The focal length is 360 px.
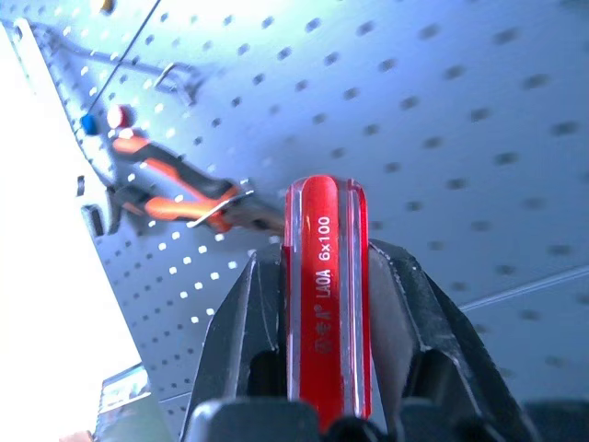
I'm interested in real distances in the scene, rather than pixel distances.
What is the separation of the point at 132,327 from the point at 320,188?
344 mm

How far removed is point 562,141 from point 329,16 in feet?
0.437

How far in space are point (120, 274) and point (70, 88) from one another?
19.3 centimetres

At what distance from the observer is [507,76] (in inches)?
6.25

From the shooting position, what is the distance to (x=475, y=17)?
162 millimetres

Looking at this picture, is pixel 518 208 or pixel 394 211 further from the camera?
pixel 394 211

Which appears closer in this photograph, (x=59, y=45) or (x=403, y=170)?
(x=403, y=170)

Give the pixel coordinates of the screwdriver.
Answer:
(327, 305)

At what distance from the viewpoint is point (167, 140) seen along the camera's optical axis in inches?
11.47

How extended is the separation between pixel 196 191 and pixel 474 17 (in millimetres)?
175

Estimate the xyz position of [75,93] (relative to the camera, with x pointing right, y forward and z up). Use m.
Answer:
(-0.217, 0.355, 0.129)

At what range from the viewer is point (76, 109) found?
1.170 ft

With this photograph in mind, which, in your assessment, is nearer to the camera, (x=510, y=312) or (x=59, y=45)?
(x=510, y=312)

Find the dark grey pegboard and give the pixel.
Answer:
(443,110)

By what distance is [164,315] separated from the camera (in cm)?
34.3

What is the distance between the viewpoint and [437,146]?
0.591 feet

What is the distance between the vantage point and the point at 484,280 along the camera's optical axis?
0.182 meters

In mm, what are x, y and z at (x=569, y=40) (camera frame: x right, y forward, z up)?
(111, 145, 74)

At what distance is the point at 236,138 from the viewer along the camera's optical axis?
0.823 feet
